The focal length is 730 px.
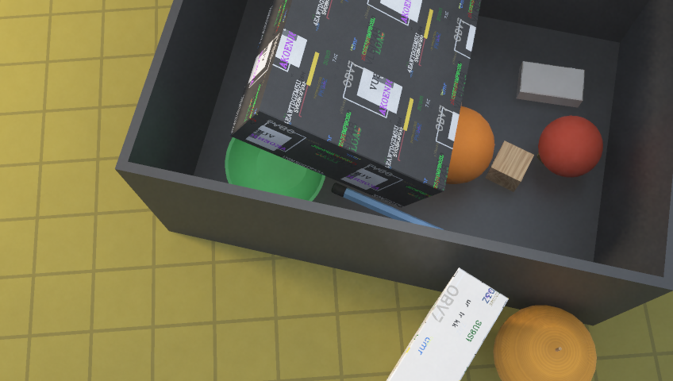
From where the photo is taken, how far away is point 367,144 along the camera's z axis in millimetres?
550

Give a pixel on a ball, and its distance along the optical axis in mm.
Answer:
(571, 146), 640 mm

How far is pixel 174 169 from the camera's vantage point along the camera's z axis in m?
0.639

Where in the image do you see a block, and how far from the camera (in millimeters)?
(551, 84), 709 millimeters

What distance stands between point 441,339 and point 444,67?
240 mm

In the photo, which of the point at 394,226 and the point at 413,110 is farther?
the point at 413,110

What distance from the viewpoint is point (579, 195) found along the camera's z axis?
0.690m

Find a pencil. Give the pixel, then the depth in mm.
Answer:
(377, 205), 680 mm

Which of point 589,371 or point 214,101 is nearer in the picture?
point 589,371

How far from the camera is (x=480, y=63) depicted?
0.736 metres

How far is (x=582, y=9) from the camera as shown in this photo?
0.704 metres

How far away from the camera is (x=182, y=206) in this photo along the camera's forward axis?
1.922 ft

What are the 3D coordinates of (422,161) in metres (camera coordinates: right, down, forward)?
(0.068, -0.023, 0.570)

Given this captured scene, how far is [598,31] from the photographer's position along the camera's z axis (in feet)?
2.403

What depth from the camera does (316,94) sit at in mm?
539

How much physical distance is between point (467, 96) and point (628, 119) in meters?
0.152

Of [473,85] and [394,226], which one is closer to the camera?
[394,226]

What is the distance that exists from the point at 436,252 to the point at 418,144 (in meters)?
0.089

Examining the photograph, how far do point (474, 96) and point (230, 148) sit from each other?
0.248 meters

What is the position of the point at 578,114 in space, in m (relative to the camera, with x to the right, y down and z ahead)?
(0.239, -0.075, 0.717)

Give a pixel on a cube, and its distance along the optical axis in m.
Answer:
[509,166], 0.669 m
